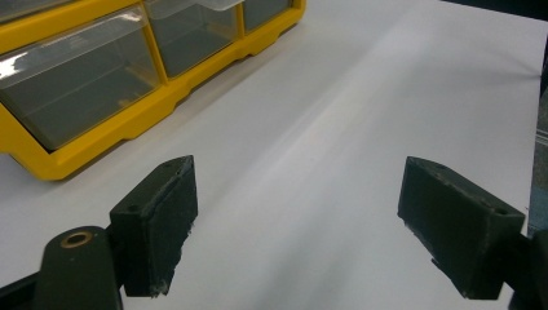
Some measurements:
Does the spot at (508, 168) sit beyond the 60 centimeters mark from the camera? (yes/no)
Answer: no
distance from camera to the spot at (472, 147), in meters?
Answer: 0.278 meters from the camera.
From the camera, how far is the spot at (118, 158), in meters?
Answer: The spot at (118, 158) sits about 0.263 meters away.
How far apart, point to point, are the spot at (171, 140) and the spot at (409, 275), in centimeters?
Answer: About 23.7 centimeters apart.
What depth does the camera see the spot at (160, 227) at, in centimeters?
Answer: Close to 6.9 centimeters.
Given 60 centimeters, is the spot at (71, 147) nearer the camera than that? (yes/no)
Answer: yes
